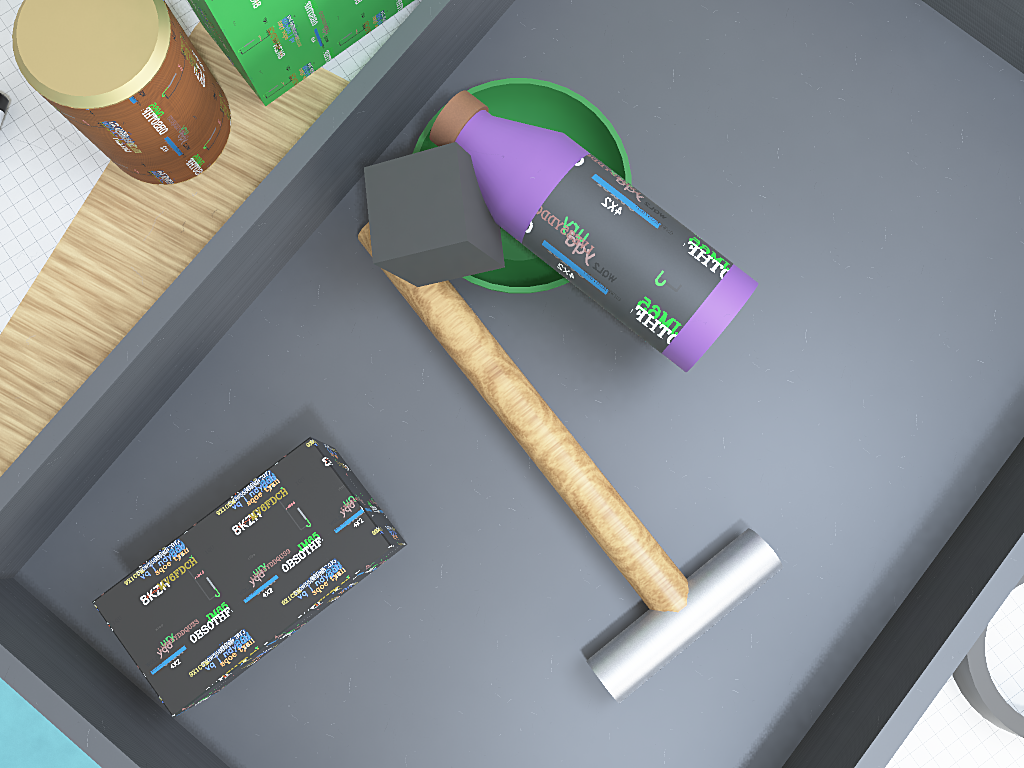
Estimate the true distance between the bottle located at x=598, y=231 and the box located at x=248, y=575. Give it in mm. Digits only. 228
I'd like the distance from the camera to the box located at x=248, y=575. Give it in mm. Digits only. 454
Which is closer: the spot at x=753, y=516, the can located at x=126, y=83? can located at x=126, y=83
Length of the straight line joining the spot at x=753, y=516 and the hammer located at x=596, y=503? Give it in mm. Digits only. 91
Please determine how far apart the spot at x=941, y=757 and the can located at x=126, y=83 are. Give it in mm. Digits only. 530
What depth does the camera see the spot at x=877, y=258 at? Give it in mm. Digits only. 549
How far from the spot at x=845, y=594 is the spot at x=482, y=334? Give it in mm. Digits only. 239
